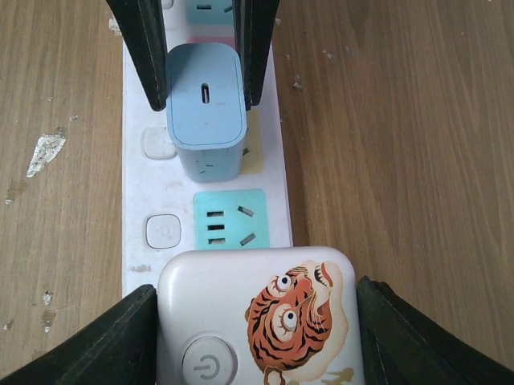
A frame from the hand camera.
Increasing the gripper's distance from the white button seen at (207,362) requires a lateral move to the right.
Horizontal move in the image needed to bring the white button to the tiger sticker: right.
